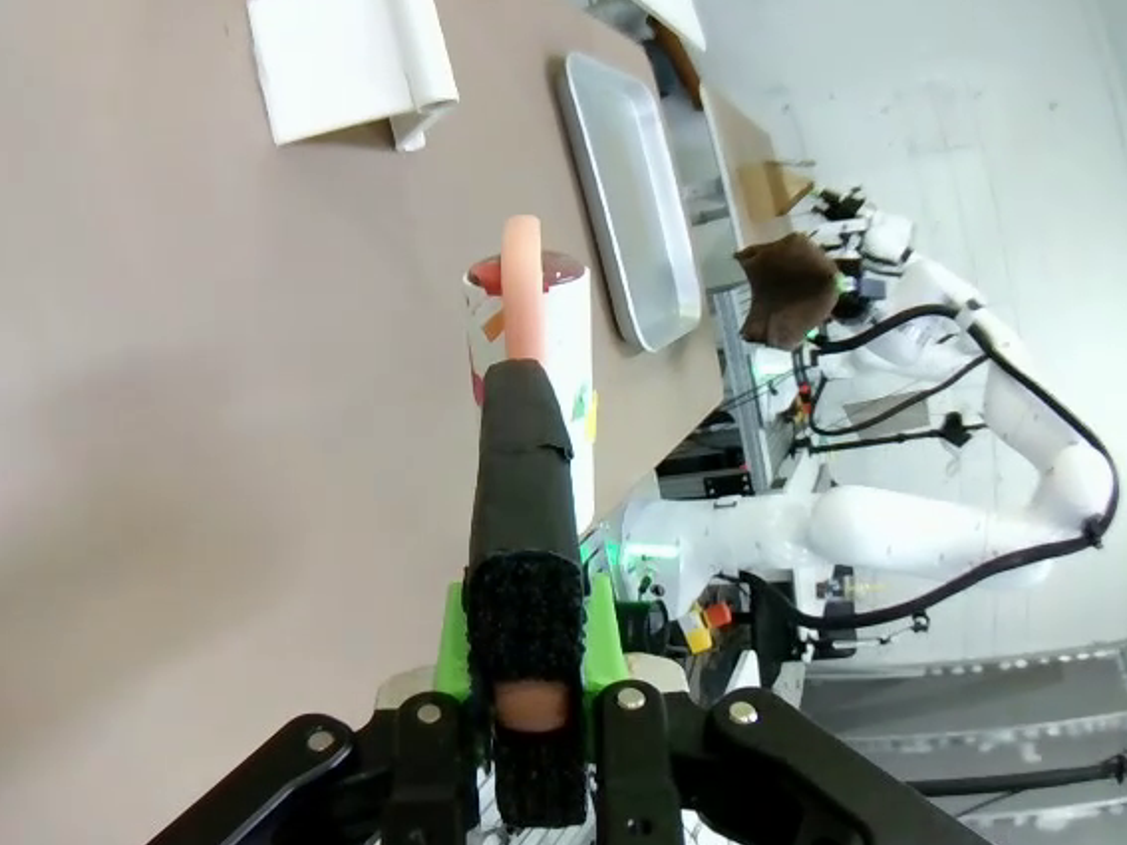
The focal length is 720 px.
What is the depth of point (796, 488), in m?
2.320
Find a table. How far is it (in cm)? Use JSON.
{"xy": [106, 386], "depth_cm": 28.7}
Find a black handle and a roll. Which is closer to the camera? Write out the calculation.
Black handle: at (521, 506), depth ~ 13.1 cm
Roll: at (319, 58), depth ~ 37.7 cm
Comparison: 13.1 < 37.7
Closer: black handle
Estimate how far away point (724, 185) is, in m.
1.982
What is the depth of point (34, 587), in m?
0.248
